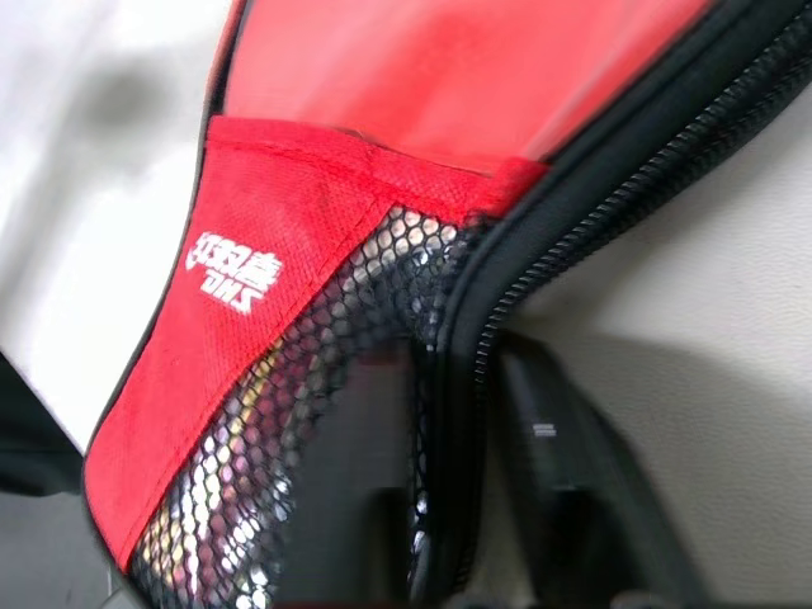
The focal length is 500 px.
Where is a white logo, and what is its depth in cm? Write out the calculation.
Pixel: (241, 273)
Edges: (215, 298), (244, 245)
Size in pixels = sqrt((244 - 215)^2 + (298 - 245)^2) = 60 px
Real size: about 1.5 cm
Depth = focal length * real size / size in pixels = 500 * 1.5 / 60 = 12.5 cm
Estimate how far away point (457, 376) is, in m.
0.082
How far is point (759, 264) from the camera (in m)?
0.084
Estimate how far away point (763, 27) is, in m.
0.068
